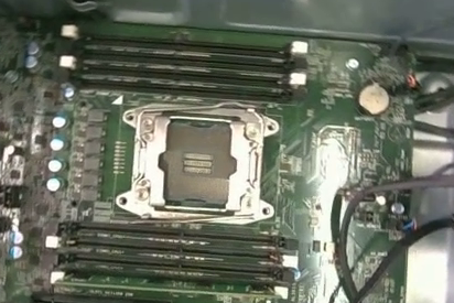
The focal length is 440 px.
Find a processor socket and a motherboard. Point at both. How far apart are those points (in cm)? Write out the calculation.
Processor socket: pixel (198, 154), depth ~ 28.8 cm
Motherboard: pixel (164, 166), depth ~ 28.7 cm
Offset in the image plane ~ 2.4 cm
Depth offset = 28.8 - 28.7 = 0.1 cm
Total distance = sqrt(offset in the image plane**2 + depth offset**2) = sqrt(2.4**2 + 0.1**2) = 2.4 cm
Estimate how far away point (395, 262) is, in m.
0.286
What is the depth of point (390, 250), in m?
0.285
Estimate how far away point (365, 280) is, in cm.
28.5
